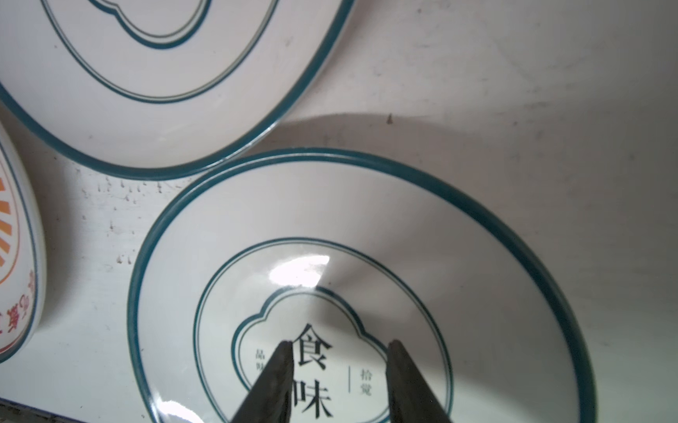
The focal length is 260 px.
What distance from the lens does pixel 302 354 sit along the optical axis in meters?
0.120

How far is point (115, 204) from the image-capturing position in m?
0.131

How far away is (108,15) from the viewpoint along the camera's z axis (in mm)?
104

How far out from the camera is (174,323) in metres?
0.124

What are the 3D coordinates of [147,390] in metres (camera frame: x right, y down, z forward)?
(-0.098, 0.085, 0.137)

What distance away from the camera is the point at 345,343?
11.4 centimetres

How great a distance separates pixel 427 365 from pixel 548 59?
10.9 cm

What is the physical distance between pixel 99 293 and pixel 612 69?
0.239 m

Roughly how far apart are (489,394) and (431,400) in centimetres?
5.6

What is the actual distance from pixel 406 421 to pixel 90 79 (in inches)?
6.64

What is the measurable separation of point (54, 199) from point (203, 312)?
103 millimetres

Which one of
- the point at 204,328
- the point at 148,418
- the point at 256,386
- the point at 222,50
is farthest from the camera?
the point at 148,418

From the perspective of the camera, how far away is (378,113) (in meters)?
0.091

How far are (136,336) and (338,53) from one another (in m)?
0.152

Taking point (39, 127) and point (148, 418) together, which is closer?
point (39, 127)

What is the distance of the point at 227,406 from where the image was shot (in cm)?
13.0

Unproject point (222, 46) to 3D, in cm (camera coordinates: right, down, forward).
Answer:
(-4.3, -5.7, 9.5)

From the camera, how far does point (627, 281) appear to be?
0.087 metres

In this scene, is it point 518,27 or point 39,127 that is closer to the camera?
point 518,27

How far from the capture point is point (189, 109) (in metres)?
0.101

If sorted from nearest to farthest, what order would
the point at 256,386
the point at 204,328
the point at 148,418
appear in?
the point at 256,386, the point at 204,328, the point at 148,418

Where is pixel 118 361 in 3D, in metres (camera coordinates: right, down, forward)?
(-0.130, 0.082, 0.157)

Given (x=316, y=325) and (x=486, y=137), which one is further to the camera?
(x=316, y=325)
